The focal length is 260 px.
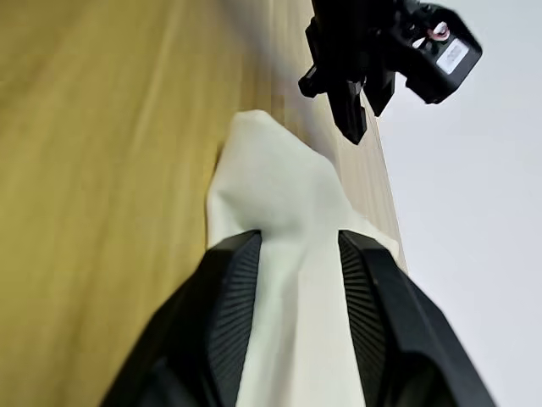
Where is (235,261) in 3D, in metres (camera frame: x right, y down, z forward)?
(-0.010, 0.012, 0.069)

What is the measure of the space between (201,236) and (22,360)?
2.53 inches

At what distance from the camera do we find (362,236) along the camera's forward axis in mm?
85

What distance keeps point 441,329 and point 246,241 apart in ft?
0.18

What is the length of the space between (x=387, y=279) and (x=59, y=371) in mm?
100

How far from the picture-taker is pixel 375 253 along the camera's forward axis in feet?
0.23

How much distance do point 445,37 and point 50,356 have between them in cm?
27.4

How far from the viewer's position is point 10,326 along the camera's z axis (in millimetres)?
71

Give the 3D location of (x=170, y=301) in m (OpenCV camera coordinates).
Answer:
(-0.025, 0.020, 0.061)

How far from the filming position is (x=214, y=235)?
10.8 cm

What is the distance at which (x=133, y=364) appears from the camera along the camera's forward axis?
0.168ft

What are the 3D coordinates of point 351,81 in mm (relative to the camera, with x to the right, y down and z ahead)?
(68, -118, 224)

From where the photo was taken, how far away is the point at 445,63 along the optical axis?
182mm

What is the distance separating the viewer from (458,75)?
7.17 inches

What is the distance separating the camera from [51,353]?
0.253 feet

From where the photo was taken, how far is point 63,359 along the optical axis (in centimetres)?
7.9
